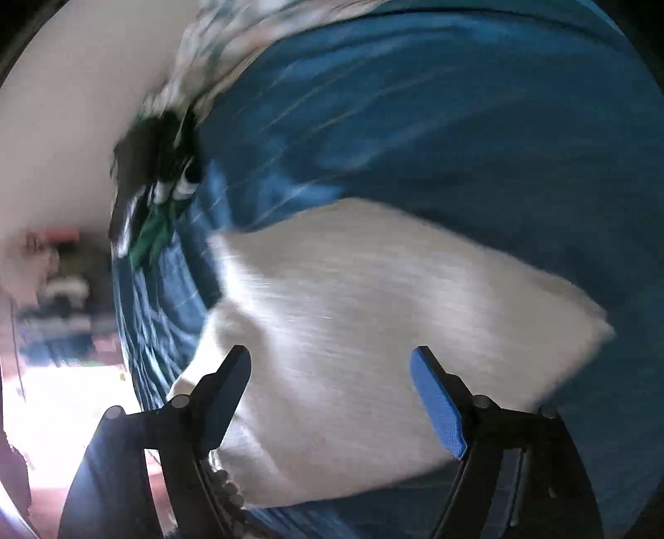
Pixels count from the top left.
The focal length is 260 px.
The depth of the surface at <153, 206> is 471 millimeters.
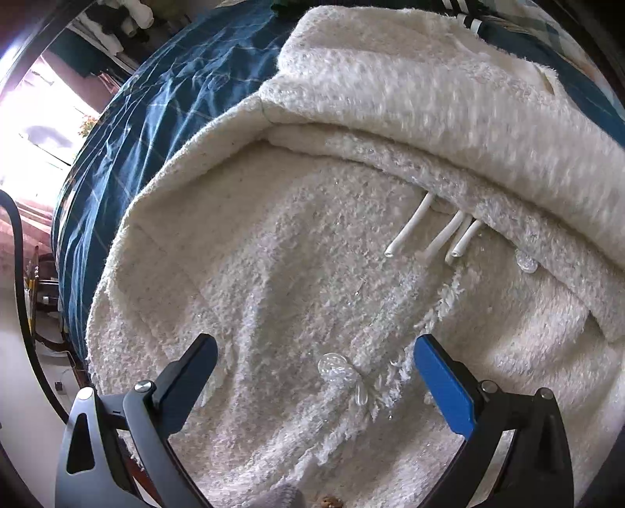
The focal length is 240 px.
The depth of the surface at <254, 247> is 166 millimeters.
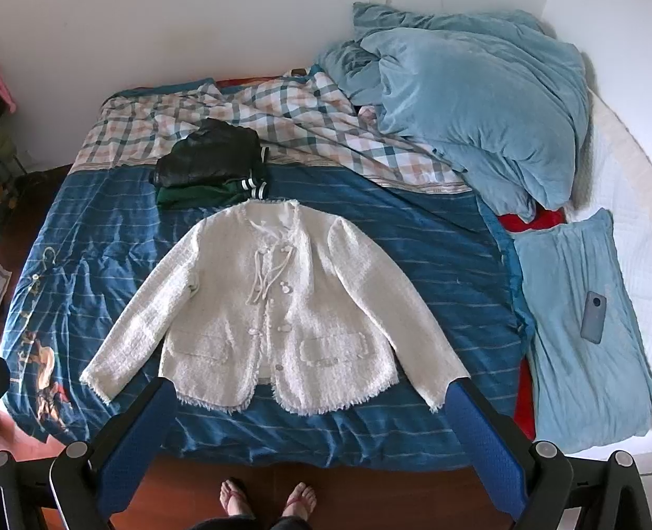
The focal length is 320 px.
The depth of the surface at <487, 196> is 1011 millimeters.
